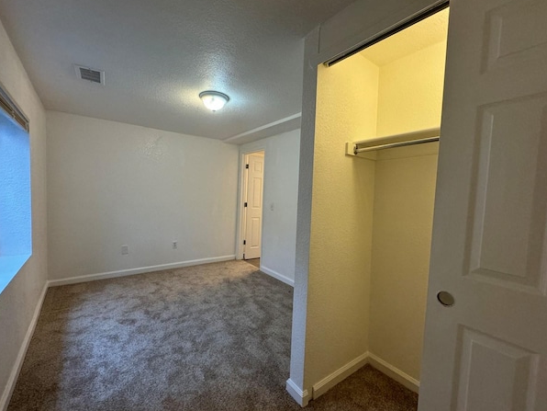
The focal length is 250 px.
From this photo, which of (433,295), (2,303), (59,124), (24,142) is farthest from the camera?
(59,124)

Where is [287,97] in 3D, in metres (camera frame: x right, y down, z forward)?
(0.14, -1.10, 2.56)

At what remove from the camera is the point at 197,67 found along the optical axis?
1957mm

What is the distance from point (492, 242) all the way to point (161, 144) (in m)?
4.10

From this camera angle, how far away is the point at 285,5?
1332 millimetres

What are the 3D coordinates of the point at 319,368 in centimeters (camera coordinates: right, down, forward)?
(30, 108, 164)

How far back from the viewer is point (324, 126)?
1515mm

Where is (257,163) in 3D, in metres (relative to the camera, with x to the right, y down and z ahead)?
(-0.33, -0.84, 4.95)

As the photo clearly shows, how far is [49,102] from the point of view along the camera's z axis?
110 inches

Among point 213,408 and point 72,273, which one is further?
point 72,273

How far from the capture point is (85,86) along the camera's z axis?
235 cm

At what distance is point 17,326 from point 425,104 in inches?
128

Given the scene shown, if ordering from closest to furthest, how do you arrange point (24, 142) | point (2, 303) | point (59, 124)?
1. point (2, 303)
2. point (24, 142)
3. point (59, 124)

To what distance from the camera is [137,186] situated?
12.2ft

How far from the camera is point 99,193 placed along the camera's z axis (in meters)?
3.43

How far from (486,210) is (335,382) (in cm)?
151

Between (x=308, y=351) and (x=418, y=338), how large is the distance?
2.54ft

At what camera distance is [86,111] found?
309cm

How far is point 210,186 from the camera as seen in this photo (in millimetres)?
4479

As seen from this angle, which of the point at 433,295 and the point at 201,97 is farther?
the point at 201,97

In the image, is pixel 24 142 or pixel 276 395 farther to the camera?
pixel 24 142

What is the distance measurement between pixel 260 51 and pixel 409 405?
101 inches

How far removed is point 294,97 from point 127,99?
1815 mm
